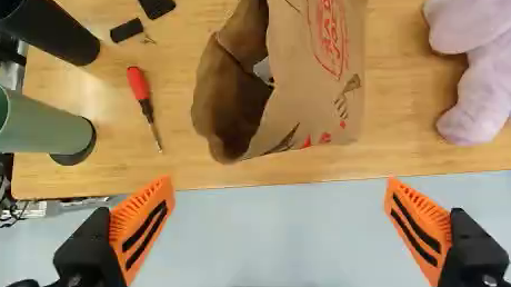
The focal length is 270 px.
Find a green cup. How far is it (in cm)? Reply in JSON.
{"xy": [19, 121], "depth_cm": 34.0}
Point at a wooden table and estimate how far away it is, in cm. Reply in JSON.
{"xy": [402, 96], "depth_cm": 48.3}
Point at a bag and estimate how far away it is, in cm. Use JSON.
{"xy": [323, 33], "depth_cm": 31.5}
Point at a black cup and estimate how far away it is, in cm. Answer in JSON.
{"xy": [37, 17], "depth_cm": 38.6}
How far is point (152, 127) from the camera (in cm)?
48.4
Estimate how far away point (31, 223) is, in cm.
116.8
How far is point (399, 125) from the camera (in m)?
0.473
